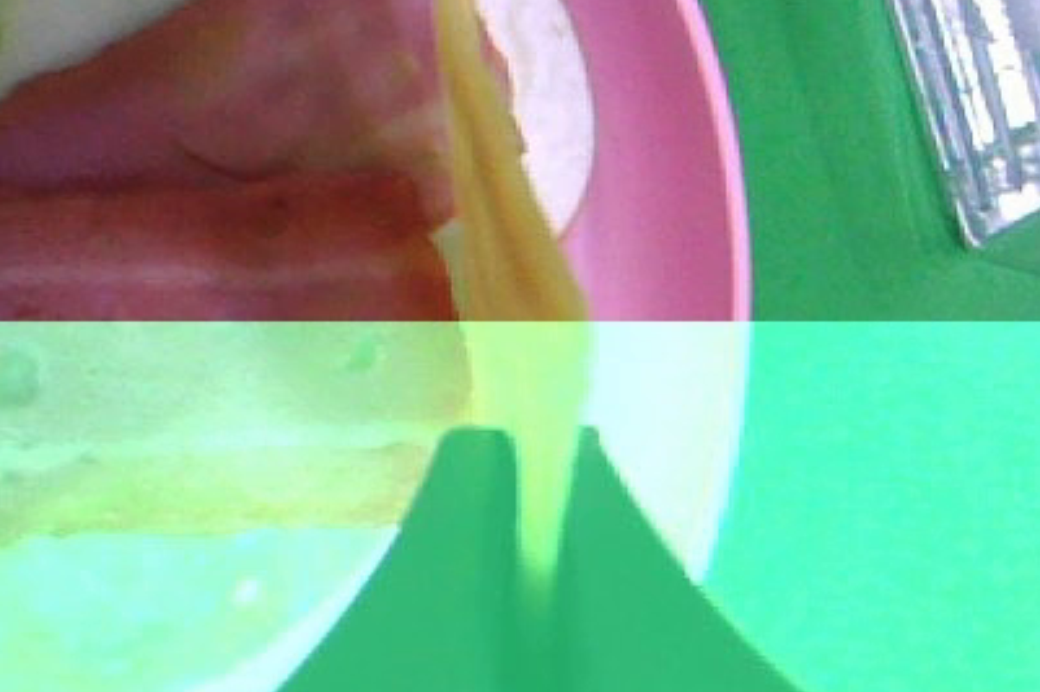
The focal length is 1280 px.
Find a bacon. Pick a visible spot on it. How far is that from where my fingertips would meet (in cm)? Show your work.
Where the fingertips would meet: at (510, 517), depth ≈ 12.1 cm
Bacon: at (299, 244), depth ≈ 16.7 cm
Forward = object depth − fingertip depth = 16.7 − 12.1 = 4.6 cm
Right of the fingertips ≈ -2.8 cm
Down from the fingertips ≈ -2.3 cm
Straight-line distance = √(forward² + right² + down²) = √(4.6² + (-2.8)² + (-2.3)²) = 5.9 cm
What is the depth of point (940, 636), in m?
0.28
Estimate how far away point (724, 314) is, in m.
0.21
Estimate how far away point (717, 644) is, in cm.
8.1
